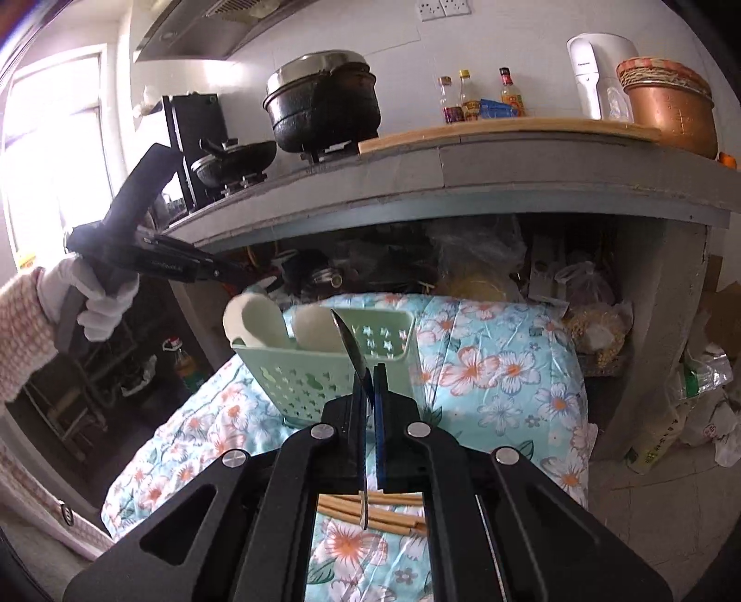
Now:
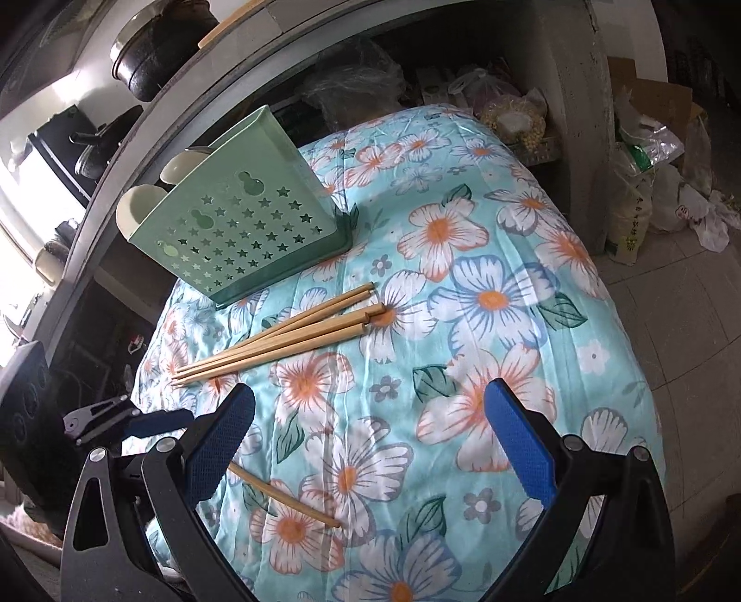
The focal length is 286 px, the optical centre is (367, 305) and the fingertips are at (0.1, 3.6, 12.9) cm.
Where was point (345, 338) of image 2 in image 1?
[393, 531]
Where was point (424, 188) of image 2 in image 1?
[502, 431]
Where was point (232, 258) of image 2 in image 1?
[321, 411]
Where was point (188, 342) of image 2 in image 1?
[247, 438]
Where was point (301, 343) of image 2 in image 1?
[358, 518]
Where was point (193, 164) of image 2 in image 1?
[328, 342]
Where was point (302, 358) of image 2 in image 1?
[354, 527]
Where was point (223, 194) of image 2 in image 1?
[343, 380]
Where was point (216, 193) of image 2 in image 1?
[337, 376]
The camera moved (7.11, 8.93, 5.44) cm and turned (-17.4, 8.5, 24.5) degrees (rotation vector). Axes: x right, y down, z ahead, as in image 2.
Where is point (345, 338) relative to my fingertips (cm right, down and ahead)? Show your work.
Same point in image 1: (393, 531)
Lens distortion: too large to triangulate
Depth: about 18.9 cm
Right of the camera = (x - centre x) * depth / focal length = (345 - 367) * 18.9 / 286 = -1.5 cm
Down from the camera = (y - centre y) * depth / focal length = (338 - 305) * 18.9 / 286 = 2.2 cm
From the fingertips = (right, down, depth) - fingertips = (-1.5, 2.2, 18.9) - (0.1, 3.6, 12.9) = (-1.6, -1.4, 6.0) cm
Between the fingers? no
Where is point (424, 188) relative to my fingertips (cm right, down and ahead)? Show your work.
Same point in image 1: (502, 431)
Lens distortion: too large to triangulate
Depth: about 22.9 cm
Right of the camera: about 5.0 cm
Down from the camera: about -10.2 cm
From the fingertips = (right, down, depth) - fingertips = (5.0, -10.2, 22.9) - (0.1, 3.6, 12.9) = (4.9, -13.8, 10.0) cm
Between the fingers? no
